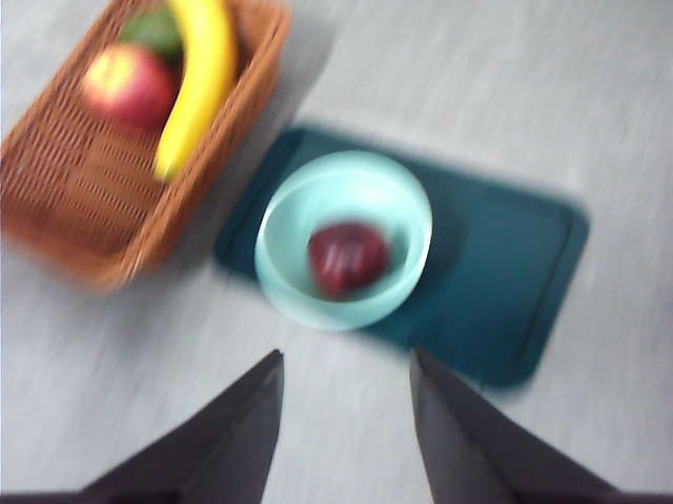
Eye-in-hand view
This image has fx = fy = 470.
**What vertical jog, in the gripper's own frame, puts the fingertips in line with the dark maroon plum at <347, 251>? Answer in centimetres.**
4 centimetres down

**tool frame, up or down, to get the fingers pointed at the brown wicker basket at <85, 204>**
down

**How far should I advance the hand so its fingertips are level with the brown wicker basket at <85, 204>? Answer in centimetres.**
32 centimetres

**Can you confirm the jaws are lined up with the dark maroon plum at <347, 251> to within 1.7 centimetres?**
nope

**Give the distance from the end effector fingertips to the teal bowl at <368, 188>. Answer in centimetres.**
25 centimetres

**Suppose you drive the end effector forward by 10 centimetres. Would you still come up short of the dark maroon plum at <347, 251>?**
yep

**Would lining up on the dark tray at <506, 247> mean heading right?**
yep

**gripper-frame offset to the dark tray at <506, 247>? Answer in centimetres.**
12 centimetres to the right / 5 centimetres down / 23 centimetres forward

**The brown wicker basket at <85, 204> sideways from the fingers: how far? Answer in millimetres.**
238 millimetres to the left

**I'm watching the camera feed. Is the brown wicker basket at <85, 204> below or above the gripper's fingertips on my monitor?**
above

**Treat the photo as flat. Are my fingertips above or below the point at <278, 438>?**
above

